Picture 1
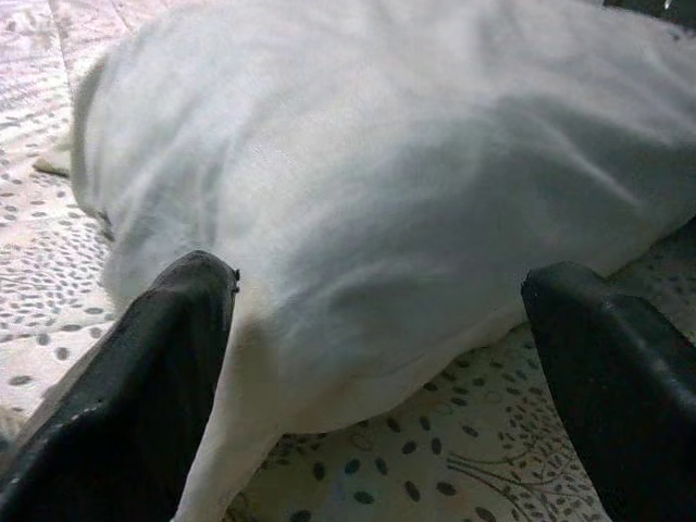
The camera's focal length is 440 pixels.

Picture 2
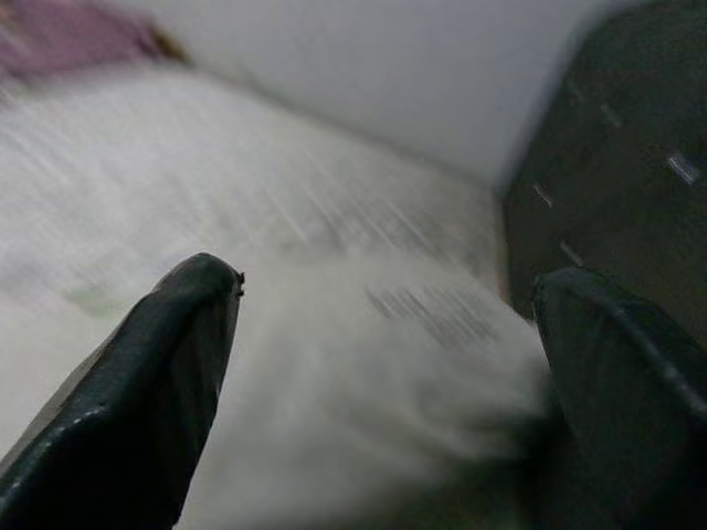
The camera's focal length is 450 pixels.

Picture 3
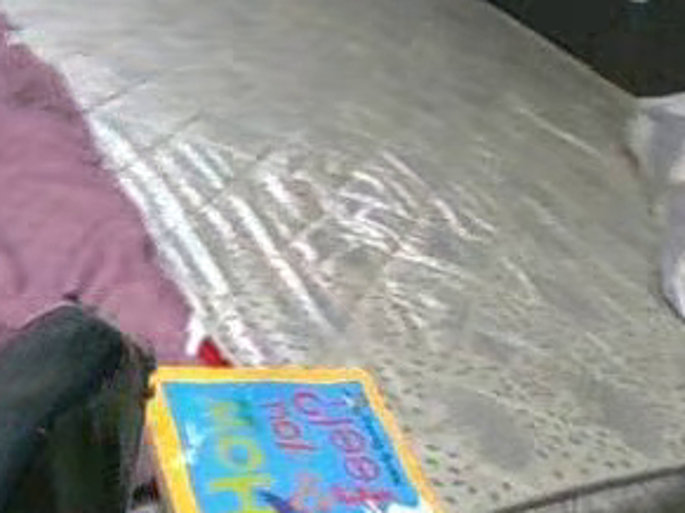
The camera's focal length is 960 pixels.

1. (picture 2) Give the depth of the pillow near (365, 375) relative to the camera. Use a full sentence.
In camera coordinates, the pillow near (365, 375) has a depth of 14 in.
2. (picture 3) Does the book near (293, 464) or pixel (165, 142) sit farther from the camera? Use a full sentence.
From the camera's viewpoint, the farther of the book near (293, 464) and pixel (165, 142) is pixel (165, 142).
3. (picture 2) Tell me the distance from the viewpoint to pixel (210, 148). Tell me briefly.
The camera is separated from pixel (210, 148) by 40 in.
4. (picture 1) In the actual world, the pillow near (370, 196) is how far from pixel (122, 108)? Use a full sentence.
The distance of the pillow near (370, 196) from pixel (122, 108) is about 6 in.
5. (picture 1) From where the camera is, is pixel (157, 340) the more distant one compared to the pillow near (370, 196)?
no
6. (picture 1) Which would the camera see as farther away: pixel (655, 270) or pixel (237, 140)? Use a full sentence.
Looking at pixel (655, 270) and pixel (237, 140), the one further back is pixel (655, 270).
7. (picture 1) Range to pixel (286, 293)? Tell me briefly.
The camera's distance to pixel (286, 293) comes out to 4 in.
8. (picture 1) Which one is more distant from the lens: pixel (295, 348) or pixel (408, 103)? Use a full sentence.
Seen from the camera, of pixel (295, 348) and pixel (408, 103) the further one is pixel (408, 103).
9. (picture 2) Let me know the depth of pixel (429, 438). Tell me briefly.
Pixel (429, 438) has a depth from the camera of 14 in.
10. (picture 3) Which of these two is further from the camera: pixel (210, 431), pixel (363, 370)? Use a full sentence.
Of the pair pixel (210, 431) and pixel (363, 370), the one farther out is pixel (363, 370).
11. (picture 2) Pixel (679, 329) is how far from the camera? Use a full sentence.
The estimated depth of pixel (679, 329) from the camera is 3 in.
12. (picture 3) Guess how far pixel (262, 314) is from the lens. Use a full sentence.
Relative to the camera, pixel (262, 314) sits at a depth of 32 in.
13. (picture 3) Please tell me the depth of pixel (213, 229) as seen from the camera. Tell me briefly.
The depth of pixel (213, 229) is 36 in.
